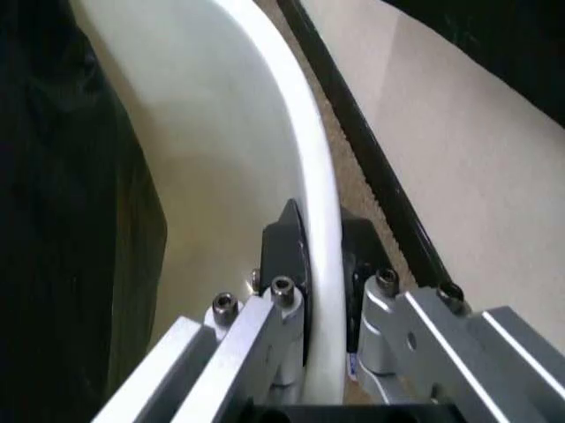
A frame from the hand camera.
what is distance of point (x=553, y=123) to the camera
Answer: 164 mm.
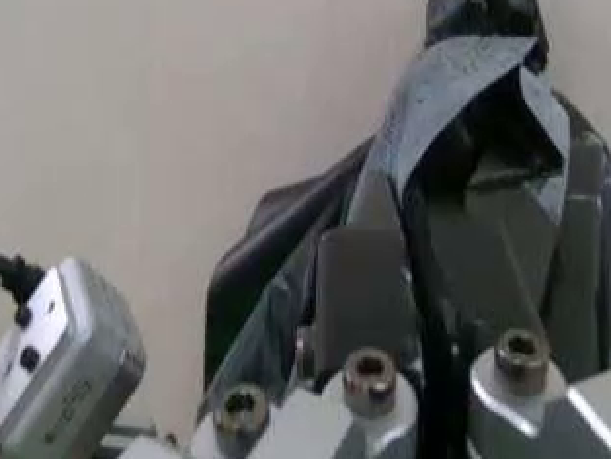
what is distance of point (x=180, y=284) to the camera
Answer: 513 mm.
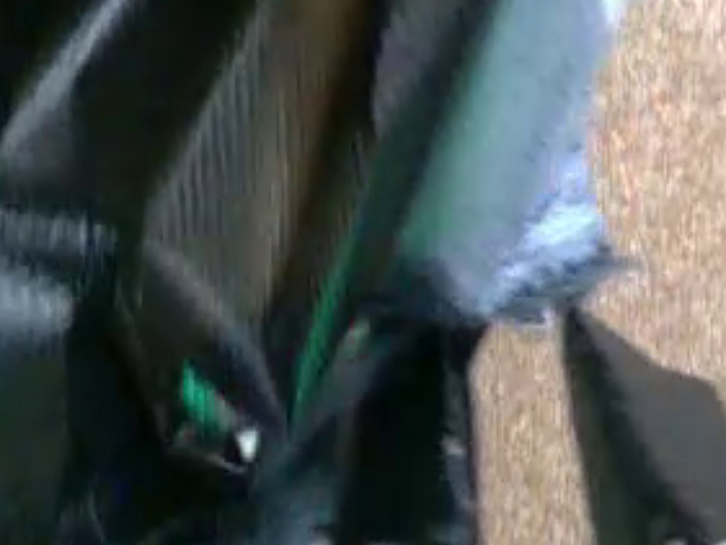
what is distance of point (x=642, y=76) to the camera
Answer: 410 mm.
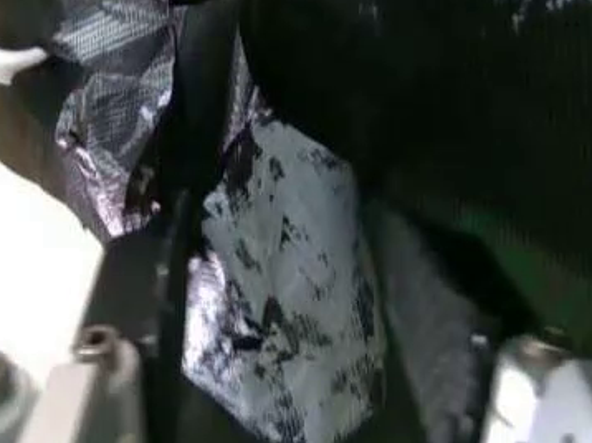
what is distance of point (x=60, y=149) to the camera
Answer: 117 mm.
